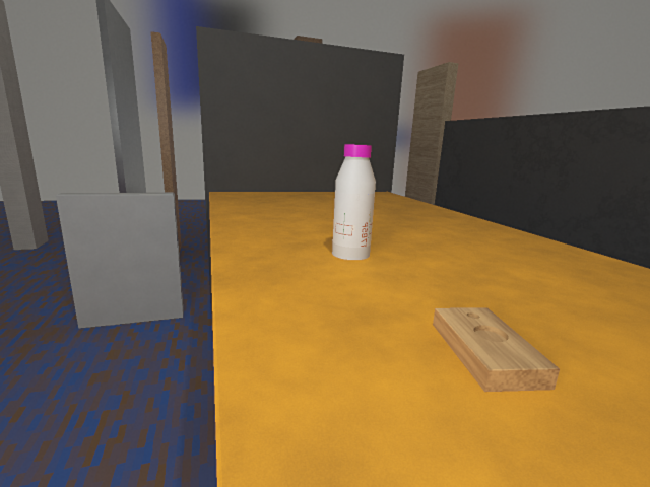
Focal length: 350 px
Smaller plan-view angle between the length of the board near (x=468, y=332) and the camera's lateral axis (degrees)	85
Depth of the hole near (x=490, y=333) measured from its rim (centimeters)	0.4
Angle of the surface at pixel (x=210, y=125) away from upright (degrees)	0
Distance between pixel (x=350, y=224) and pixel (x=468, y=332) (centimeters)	19.5
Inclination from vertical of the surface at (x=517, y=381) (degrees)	0
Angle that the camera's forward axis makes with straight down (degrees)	74
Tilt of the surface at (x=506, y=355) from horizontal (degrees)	0
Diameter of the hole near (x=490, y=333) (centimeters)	2.1
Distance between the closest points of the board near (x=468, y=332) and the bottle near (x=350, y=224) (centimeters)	15.4
